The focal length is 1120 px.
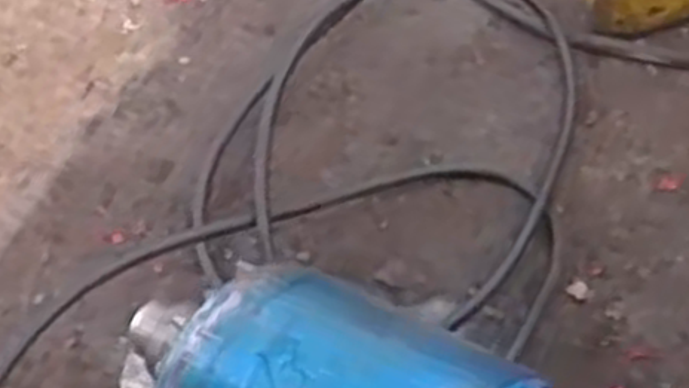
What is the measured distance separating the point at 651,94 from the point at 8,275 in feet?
1.431

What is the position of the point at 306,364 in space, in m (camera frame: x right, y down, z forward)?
(-0.017, 0.077, 0.506)

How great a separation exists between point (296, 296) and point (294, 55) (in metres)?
0.296

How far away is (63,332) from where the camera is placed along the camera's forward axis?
0.702 meters

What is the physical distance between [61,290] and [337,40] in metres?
0.262

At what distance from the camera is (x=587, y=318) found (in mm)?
646

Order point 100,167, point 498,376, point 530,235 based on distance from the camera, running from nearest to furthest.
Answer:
point 498,376 < point 530,235 < point 100,167

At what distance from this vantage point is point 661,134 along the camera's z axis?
2.299ft

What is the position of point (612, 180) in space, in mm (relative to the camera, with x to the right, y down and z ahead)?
(168, -8, 693)

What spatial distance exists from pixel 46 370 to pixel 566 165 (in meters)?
0.342

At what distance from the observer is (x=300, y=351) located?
512 millimetres

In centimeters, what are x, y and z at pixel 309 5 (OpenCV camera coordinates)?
(-2.6, -13.8, 81.9)

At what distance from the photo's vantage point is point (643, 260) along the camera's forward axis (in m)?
0.653

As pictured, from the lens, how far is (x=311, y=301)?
0.542m

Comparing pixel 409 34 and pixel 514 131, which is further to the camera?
pixel 409 34

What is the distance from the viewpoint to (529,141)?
71.9 centimetres

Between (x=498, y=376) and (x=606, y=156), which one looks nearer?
(x=498, y=376)

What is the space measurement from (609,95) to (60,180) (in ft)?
1.240

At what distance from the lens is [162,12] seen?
2.819ft

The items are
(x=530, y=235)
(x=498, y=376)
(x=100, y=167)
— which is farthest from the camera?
(x=100, y=167)

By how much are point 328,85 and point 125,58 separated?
0.538ft

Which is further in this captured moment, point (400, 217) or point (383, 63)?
point (383, 63)

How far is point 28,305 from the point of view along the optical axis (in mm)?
723
